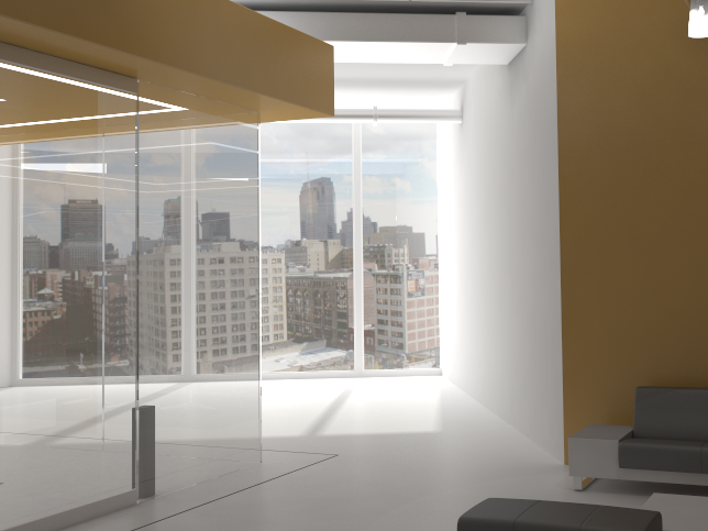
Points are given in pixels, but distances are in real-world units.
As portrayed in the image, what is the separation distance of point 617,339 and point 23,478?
493 cm

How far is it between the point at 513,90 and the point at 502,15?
97cm

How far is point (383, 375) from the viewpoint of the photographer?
54.8ft

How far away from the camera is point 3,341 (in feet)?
21.5

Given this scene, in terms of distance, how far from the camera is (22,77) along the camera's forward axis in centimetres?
669

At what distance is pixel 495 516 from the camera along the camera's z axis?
17.3ft

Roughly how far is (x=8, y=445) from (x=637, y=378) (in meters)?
5.09

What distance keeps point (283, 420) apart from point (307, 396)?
7.72ft

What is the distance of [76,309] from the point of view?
712cm

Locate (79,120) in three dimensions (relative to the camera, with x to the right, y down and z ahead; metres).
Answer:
(-1.97, -1.05, 7.16)

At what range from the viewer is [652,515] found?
5.20 meters

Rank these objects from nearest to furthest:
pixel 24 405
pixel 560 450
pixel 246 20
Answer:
pixel 24 405, pixel 246 20, pixel 560 450

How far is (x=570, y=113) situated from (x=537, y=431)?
3233 mm

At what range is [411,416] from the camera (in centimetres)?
1200

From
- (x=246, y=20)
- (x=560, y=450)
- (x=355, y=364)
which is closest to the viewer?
(x=246, y=20)

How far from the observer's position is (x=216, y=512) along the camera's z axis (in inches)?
288

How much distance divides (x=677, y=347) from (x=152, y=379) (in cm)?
440

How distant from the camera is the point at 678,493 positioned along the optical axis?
750 cm

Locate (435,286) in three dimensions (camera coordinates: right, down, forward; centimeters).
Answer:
(142, 36, 1683)

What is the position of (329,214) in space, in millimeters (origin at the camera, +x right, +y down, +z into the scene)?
(-417, -870, 16753)

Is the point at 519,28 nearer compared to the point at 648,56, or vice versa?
the point at 648,56

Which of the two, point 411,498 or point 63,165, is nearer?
point 63,165

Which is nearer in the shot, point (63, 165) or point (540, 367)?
point (63, 165)
